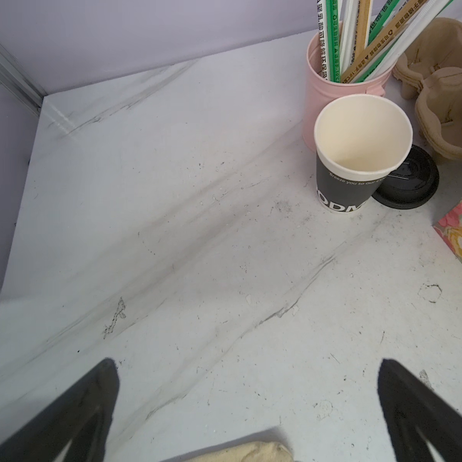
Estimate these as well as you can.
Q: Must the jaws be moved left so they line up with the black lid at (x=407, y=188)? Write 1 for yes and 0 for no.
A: 0
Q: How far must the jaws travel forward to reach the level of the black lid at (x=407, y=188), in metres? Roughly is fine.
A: Approximately 0.24 metres.
